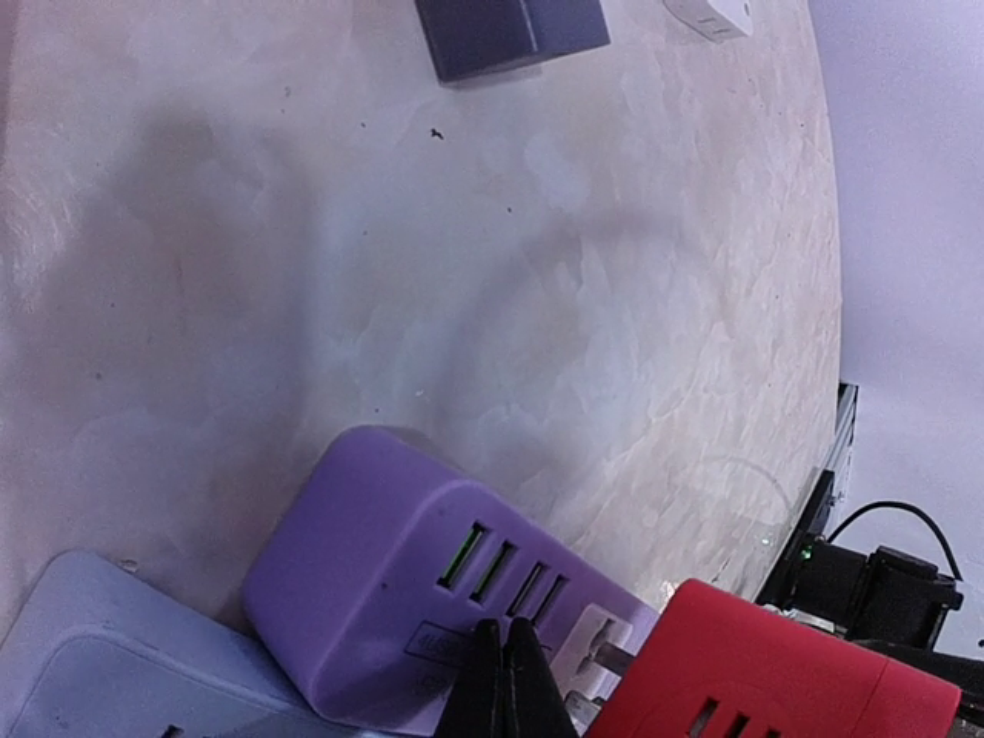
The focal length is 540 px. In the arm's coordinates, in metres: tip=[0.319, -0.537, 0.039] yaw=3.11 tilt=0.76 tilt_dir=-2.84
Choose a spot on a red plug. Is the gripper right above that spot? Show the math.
Red plug: at (769, 677)
Where the gripper would land: (401, 568)
Offset right in the image ~ 0.020 m
Offset up in the image ~ 0.003 m
Image right, in the arm's axes = (cos(yaw), sin(yaw)) = (cos(3.11), sin(3.11)) = (-1.000, 0.032)
Image up, in the arm's axes = (-sin(yaw), cos(yaw)) = (-0.032, -1.000)
Move = offset right * image right + offset up * image up = 0.020 * (-1.000, 0.032) + 0.003 * (-0.032, -1.000) = (-0.020, -0.002) m
Goal = tip + move = (0.319, -0.537) + (-0.020, -0.002) = (0.299, -0.539) m
Length of the move = sqrt((-0.020)**2 + (-0.002)**2) = 0.02010 m
Lined up (within 0.02 m)? 0.02010 >= 0.02, so no
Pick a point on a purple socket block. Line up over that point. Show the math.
Purple socket block: at (385, 569)
Where the gripper would land: (401, 568)
Offset right in the image ~ -0.021 m
Offset up in the image ~ 0.024 m
Image right, in the arm's axes = (cos(yaw), sin(yaw)) = (cos(3.11), sin(3.11)) = (-1.000, 0.032)
Image up, in the arm's axes = (-sin(yaw), cos(yaw)) = (-0.032, -1.000)
Move = offset right * image right + offset up * image up = -0.021 * (-1.000, 0.032) + 0.024 * (-0.032, -1.000) = (0.020, -0.025) m
Goal = tip + move = (0.319, -0.537) + (0.020, -0.025) = (0.339, -0.562) m
Length of the move = sqrt(0.020**2 + (-0.025)**2) = 0.032 m
Lined up before the move (within 0.02 m)? 0.032 >= 0.02, so no
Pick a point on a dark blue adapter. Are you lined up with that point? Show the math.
Dark blue adapter: at (508, 28)
Where the gripper would land: (401, 568)
Offset right in the image ~ 0.013 m
Offset up in the image ~ 0.110 m
Image right, in the arm's axes = (cos(yaw), sin(yaw)) = (cos(3.11), sin(3.11)) = (-1.000, 0.032)
Image up, in the arm's axes = (-sin(yaw), cos(yaw)) = (-0.032, -1.000)
Move = offset right * image right + offset up * image up = 0.013 * (-1.000, 0.032) + 0.110 * (-0.032, -1.000) = (-0.017, -0.110) m
Goal = tip + move = (0.319, -0.537) + (-0.017, -0.110) = (0.302, -0.647) m
Length of the move = sqrt((-0.017)**2 + (-0.110)**2) = 0.111 m
Lined up (within 0.02 m)? 0.111 >= 0.02, so no
